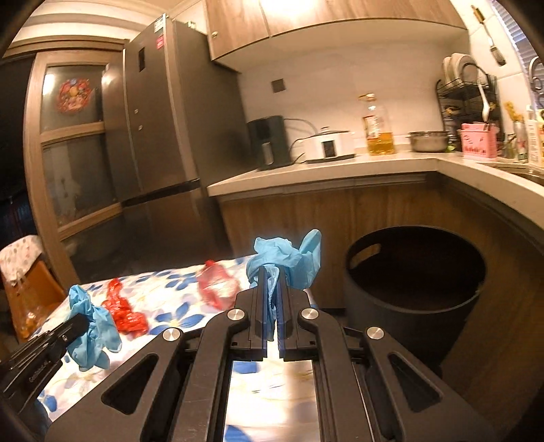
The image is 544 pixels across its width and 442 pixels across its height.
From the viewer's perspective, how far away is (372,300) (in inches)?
7.42

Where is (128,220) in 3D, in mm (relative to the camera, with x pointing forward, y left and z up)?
(1130, 919, 15)

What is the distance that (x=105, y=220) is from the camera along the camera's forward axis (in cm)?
105.9

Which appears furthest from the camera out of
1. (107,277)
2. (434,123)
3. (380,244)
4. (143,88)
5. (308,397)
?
(107,277)

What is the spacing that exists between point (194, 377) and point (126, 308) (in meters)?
0.349

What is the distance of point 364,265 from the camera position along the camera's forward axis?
342 millimetres

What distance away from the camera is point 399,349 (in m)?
0.054

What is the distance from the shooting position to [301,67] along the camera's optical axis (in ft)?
3.517

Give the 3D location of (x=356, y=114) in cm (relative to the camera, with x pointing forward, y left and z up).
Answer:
(107.7, -51.6, 65.2)

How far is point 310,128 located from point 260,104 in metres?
0.386

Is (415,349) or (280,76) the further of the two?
(280,76)

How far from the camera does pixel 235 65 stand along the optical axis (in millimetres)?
1047

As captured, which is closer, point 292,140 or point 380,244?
point 380,244

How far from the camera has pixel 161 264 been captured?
3.700ft

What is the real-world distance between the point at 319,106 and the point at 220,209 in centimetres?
86.8

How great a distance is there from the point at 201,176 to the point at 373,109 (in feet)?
2.993

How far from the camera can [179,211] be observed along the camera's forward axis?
911 millimetres

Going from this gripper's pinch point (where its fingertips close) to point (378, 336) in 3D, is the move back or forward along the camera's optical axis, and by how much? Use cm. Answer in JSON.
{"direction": "back", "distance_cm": 6.7}

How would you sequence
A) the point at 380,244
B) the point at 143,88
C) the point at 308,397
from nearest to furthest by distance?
the point at 308,397
the point at 380,244
the point at 143,88

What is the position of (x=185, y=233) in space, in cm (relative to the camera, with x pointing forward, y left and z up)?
(94.5, 40.6, -5.2)

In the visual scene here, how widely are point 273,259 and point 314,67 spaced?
1389 millimetres

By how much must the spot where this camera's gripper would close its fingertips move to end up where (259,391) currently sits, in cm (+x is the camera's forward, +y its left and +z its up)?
(4.7, 1.3, -15.0)

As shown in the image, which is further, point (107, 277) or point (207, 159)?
point (107, 277)

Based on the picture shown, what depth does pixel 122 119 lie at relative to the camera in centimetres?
85.4

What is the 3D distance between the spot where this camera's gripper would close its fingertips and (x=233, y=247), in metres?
0.936

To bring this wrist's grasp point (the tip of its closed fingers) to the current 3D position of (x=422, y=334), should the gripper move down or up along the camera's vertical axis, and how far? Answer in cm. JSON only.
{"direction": "down", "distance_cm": 8.0}

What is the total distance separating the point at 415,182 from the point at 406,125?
62.8cm
